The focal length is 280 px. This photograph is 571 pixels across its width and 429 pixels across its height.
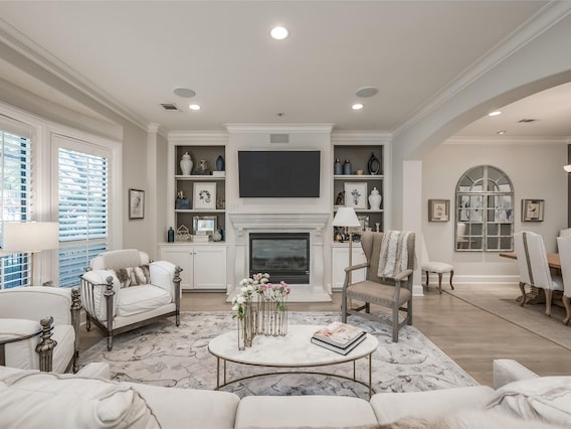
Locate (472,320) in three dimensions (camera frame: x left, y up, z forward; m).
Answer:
(-2.33, -1.32, 3.55)

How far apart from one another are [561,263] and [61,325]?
5.20m

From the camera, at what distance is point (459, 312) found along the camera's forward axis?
3.83 metres

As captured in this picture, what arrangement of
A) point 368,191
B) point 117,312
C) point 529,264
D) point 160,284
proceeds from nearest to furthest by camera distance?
point 117,312
point 160,284
point 529,264
point 368,191

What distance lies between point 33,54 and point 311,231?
3.83 meters

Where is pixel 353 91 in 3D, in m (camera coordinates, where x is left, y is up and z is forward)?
(-0.77, 1.41, 3.23)

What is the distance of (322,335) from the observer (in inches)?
81.7

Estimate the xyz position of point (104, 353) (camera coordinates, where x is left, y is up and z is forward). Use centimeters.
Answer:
(171, -131, 263)

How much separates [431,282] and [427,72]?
153 inches

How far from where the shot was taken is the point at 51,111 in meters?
2.96

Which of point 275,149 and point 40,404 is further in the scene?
point 275,149

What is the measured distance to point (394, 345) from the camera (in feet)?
9.36

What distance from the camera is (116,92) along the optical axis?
127 inches

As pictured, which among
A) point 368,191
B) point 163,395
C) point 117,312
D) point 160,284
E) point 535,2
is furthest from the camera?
point 368,191

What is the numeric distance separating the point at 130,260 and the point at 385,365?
2975 mm

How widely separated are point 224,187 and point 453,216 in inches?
170

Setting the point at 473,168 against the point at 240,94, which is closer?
the point at 240,94

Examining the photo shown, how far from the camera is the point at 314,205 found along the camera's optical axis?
15.2ft

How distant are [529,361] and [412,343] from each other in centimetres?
97

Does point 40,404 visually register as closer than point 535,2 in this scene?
Yes

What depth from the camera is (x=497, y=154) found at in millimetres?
5382

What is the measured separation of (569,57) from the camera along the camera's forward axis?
1.91 m

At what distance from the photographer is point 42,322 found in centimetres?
157
